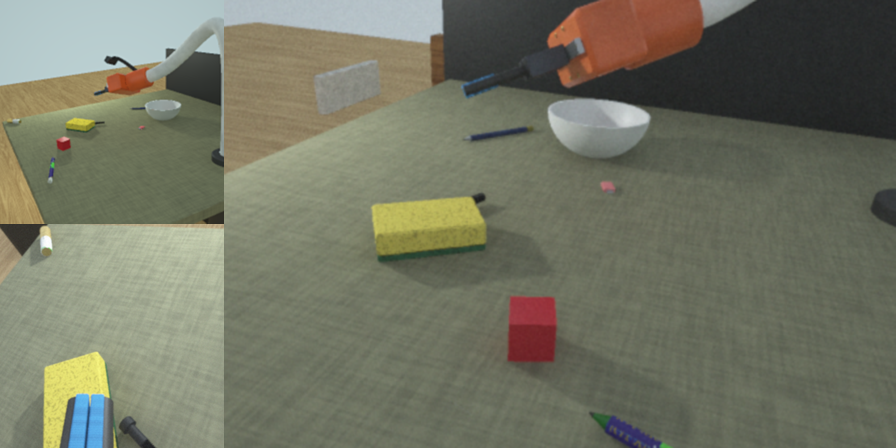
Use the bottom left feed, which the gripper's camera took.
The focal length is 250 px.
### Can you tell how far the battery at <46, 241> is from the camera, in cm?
approximately 42.5 cm

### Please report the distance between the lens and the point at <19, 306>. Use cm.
approximately 38.5 cm

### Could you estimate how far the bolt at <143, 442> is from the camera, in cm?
approximately 21.5 cm

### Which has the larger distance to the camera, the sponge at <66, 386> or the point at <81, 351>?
the point at <81, 351>

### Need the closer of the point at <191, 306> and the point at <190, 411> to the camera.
the point at <190, 411>

